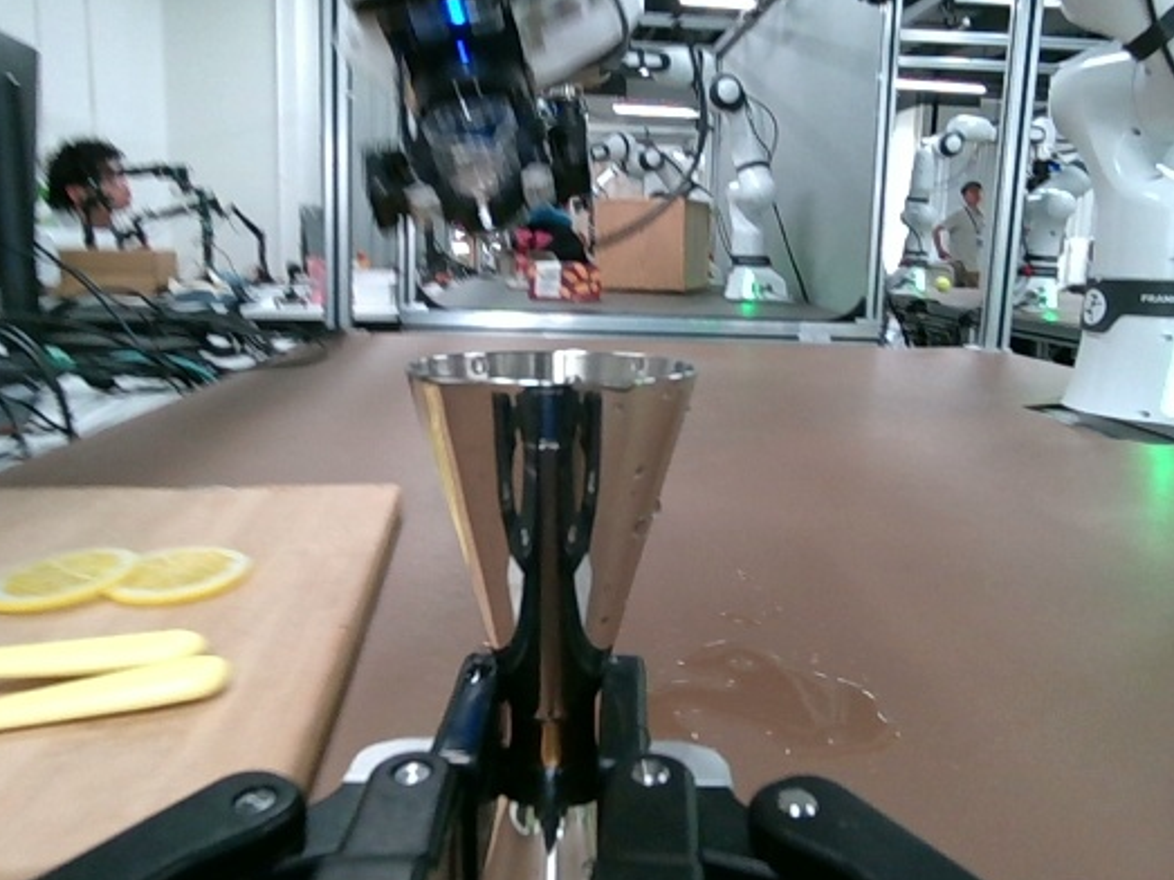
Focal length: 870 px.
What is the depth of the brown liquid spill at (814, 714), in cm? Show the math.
Physical size ≈ 8.7 cm
Edges: (662, 683), (897, 731)
Size in the image = √((897 − 662)² + (731 − 683)²) = 240 px
Distance from the camera = focal length × physical size / size in the image = 870 × 8.7 / 240 = 31.5 cm
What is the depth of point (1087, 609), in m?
0.42
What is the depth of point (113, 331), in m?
1.06
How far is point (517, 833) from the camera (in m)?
0.13
